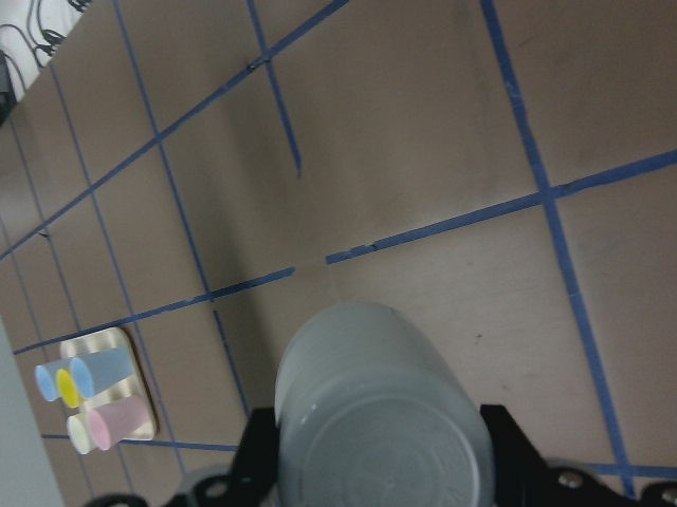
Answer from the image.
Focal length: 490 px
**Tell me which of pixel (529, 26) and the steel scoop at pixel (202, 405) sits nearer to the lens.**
The camera can't see the steel scoop from here.

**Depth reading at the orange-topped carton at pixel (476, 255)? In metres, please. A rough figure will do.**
I can't answer that: there isn't an orange-topped carton in the photo.

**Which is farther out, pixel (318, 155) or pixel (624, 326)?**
Pixel (318, 155)

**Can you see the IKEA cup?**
Yep

